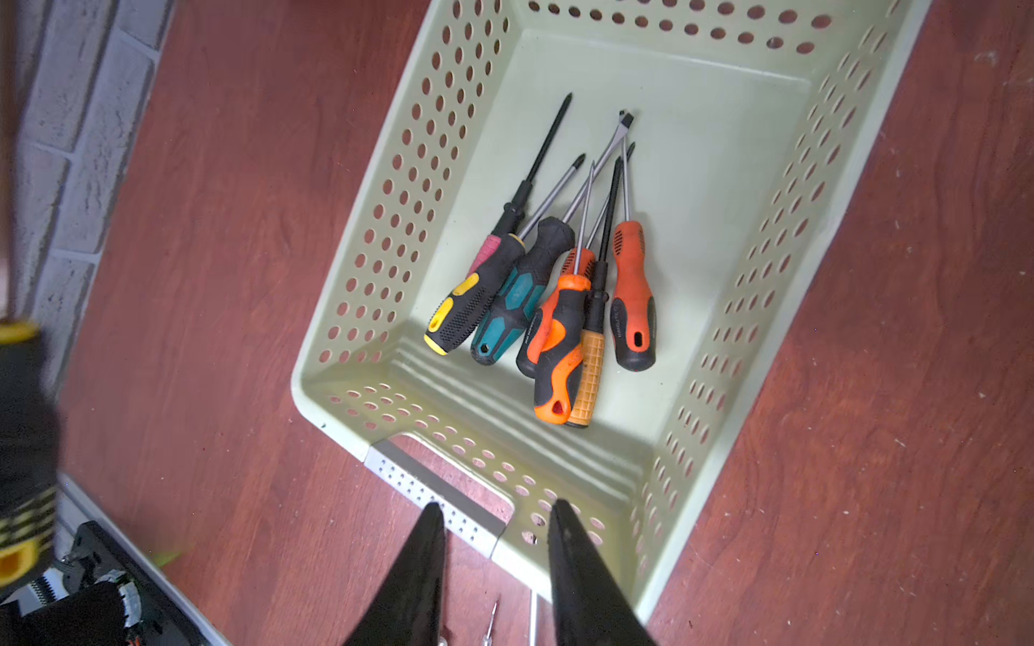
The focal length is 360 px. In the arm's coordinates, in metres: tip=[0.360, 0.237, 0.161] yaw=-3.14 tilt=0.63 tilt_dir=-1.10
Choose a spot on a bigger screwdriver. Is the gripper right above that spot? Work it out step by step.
Bigger screwdriver: pixel (461, 310)
Where the gripper would land: (572, 431)
Error right in the image ≈ -0.064 m
Error up in the image ≈ 0.067 m
Image right, in the arm's axes = (cos(yaw), sin(yaw)) = (cos(-3.14), sin(-3.14)) = (-1.000, -0.002)
Image up, in the arm's axes = (-sin(yaw), cos(yaw)) = (0.002, -1.000)
Move = error right × image right + error up × image up = -0.064 × (-1.000, -0.002) + 0.067 × (0.002, -1.000) = (0.064, -0.067) m
Target = tip + move = (0.360, 0.237) + (0.064, -0.067) = (0.424, 0.170) m
Distance to move = √(0.064² + (-0.067)²) = 0.093 m
Lined up (within 0.02 m)? 0.093 ≥ 0.02, so no
